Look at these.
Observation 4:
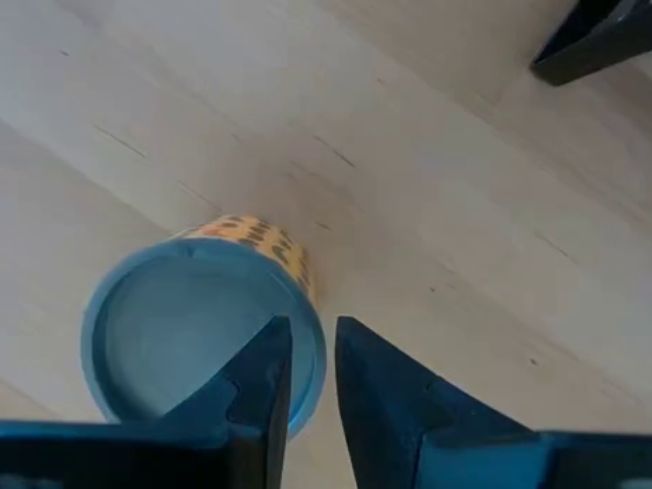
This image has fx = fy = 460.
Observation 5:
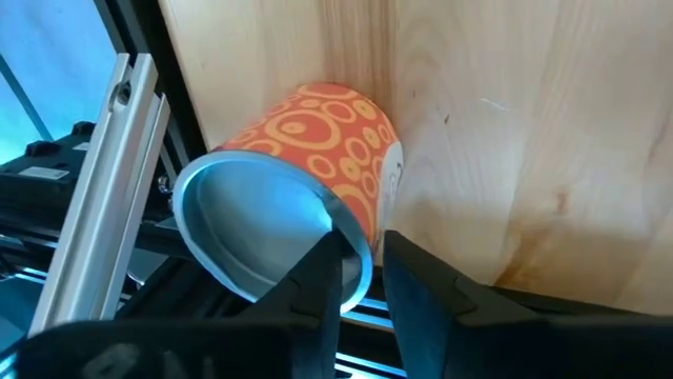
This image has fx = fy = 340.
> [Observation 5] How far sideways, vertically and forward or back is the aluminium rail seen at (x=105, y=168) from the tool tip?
I'd say 104 mm left, 14 mm up and 36 mm forward.
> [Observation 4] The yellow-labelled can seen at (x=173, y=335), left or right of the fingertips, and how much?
Maybe 37 mm left.
